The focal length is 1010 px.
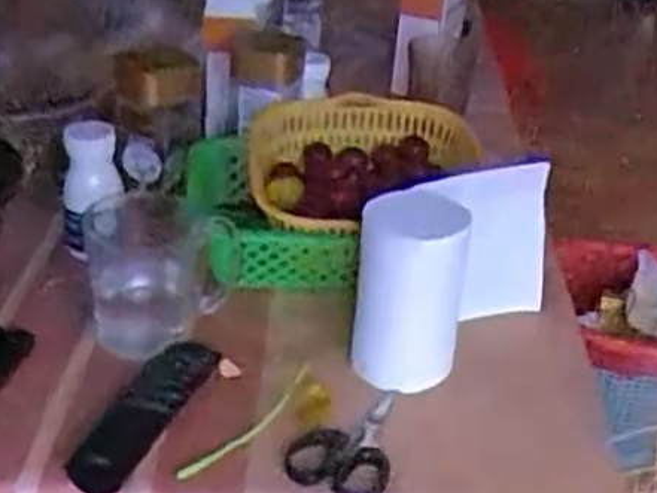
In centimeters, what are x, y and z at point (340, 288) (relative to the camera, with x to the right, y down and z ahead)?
(0.9, 3.3, 79.8)

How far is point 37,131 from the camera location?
2.922ft

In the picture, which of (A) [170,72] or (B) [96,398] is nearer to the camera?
(B) [96,398]

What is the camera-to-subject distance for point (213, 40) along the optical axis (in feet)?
3.201

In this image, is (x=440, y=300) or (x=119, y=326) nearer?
(x=440, y=300)

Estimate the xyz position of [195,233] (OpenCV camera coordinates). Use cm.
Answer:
(-9.8, -1.0, 75.2)

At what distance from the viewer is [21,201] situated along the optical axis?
878 millimetres

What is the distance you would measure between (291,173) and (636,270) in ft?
1.980

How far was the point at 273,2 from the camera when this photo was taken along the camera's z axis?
1.038m

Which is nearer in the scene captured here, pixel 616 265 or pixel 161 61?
pixel 161 61

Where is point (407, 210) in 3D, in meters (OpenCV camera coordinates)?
(0.055, -0.025, 0.701)

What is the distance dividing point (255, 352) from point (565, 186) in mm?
1431

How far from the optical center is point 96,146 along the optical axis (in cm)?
77.6

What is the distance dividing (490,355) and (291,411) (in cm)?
18.5

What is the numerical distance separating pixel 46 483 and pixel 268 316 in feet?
0.774

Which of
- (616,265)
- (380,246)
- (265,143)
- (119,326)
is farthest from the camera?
(616,265)

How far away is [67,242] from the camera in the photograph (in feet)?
2.738

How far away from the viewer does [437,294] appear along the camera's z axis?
0.693 metres

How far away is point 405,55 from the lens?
49.18 inches

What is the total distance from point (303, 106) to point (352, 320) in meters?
0.244

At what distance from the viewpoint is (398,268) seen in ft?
2.267

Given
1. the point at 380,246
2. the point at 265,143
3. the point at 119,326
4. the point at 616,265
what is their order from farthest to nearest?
the point at 616,265 → the point at 265,143 → the point at 119,326 → the point at 380,246

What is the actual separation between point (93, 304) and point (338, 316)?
18.9 cm
